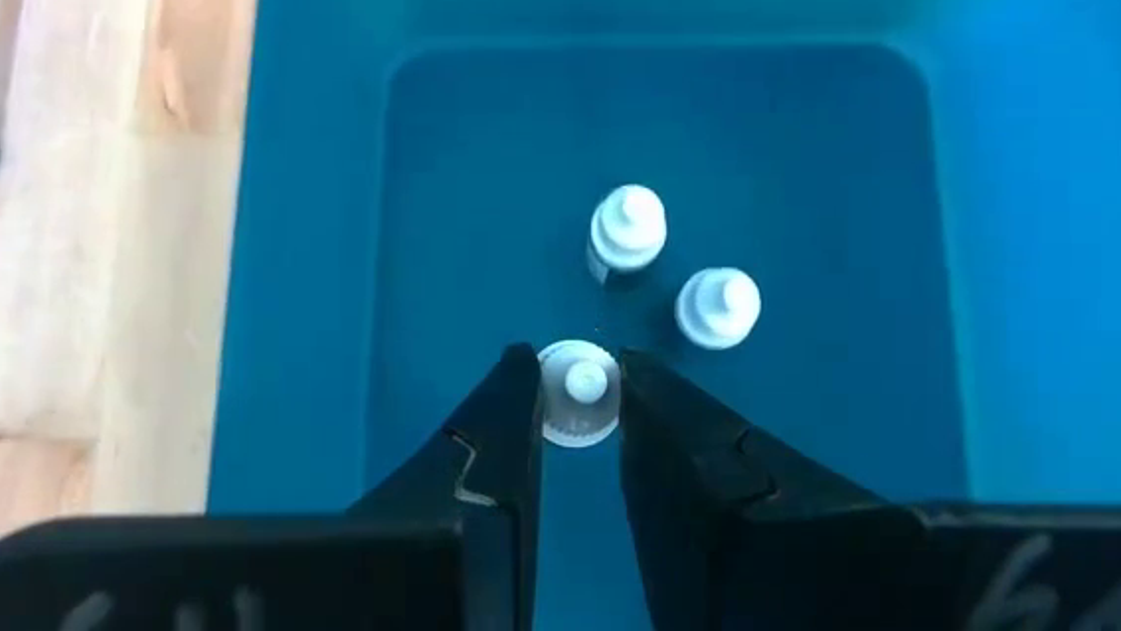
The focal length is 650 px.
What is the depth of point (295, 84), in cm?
14.7
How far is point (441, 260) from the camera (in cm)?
18.8
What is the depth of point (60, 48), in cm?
21.0
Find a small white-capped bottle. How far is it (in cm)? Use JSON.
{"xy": [718, 297], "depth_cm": 14.2}
